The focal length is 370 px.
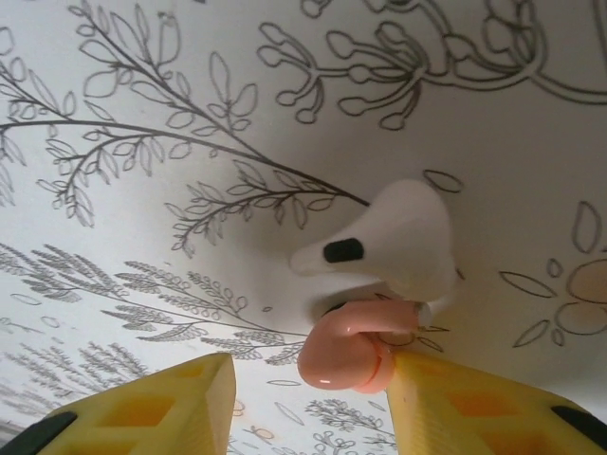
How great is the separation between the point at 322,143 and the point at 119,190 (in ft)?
0.159

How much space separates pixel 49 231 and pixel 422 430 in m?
0.101

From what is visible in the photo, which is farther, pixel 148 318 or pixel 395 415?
pixel 148 318

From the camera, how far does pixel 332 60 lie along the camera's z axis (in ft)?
0.180

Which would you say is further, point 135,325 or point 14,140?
point 135,325

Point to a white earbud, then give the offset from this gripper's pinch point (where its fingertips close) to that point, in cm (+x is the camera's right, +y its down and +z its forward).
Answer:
[389, 238], offset (1.1, -3.4, -3.8)

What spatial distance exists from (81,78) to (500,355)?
10.3cm

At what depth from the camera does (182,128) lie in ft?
0.225

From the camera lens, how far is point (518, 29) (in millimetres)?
47

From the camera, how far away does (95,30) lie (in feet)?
0.202

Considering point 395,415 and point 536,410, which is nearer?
point 536,410

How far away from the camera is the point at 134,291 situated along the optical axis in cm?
10.4

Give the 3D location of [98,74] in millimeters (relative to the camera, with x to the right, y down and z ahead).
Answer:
(-38, -28, 66)

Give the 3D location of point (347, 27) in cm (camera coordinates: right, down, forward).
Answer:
(0.6, -2.8, 5.2)

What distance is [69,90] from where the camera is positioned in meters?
0.070

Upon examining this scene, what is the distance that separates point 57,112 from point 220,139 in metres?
0.035

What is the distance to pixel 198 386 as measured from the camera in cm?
7.3

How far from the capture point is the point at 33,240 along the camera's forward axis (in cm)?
10.2
